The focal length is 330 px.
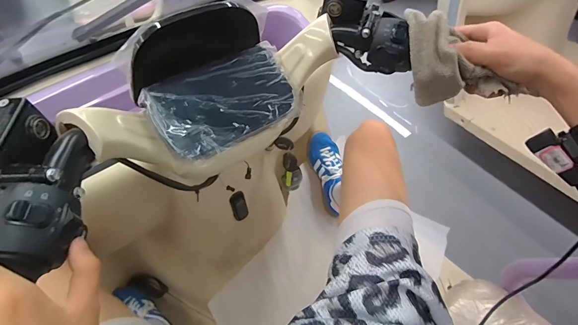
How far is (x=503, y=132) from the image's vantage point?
1.267 metres

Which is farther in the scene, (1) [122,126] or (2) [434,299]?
(2) [434,299]

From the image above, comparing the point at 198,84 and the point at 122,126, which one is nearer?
the point at 122,126

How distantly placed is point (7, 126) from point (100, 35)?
123.4 centimetres

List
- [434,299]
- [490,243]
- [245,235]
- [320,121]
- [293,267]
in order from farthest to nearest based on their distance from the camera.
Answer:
[490,243]
[320,121]
[293,267]
[245,235]
[434,299]

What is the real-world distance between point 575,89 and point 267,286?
684mm

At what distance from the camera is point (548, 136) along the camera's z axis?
0.392 m

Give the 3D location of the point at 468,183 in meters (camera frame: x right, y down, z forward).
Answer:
(0.791, 0.093, 1.477)

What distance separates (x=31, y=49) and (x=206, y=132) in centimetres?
151.1

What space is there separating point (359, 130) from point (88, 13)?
1261 mm

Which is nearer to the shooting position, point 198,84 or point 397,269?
point 198,84

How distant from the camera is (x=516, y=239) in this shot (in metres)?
1.369

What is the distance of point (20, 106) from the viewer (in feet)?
0.920

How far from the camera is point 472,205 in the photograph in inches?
57.99

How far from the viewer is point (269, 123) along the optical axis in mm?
414

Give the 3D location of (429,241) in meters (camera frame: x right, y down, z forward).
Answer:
(0.430, 0.240, 1.021)

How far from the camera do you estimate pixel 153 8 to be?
51.74 inches

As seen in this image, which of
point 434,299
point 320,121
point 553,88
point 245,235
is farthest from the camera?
point 320,121

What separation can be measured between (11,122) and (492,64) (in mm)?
472

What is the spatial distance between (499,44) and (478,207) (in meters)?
1.273

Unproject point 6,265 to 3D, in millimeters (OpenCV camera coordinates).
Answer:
(-190, 69, 225)

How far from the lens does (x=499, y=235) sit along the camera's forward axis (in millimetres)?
1419

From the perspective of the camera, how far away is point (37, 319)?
205 mm
